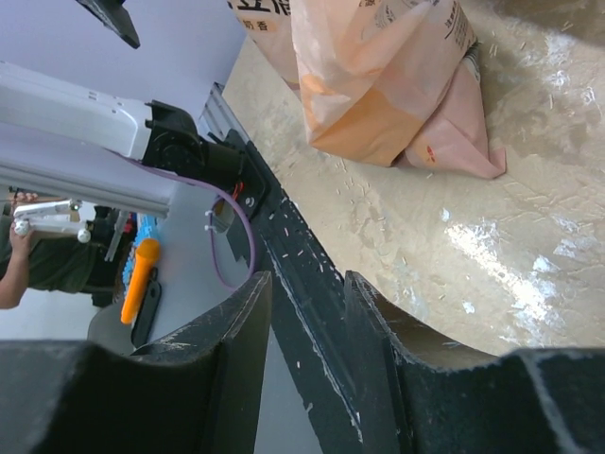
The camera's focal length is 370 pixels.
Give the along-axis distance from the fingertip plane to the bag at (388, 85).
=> Estimated 125 mm.
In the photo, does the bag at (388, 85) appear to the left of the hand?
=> no
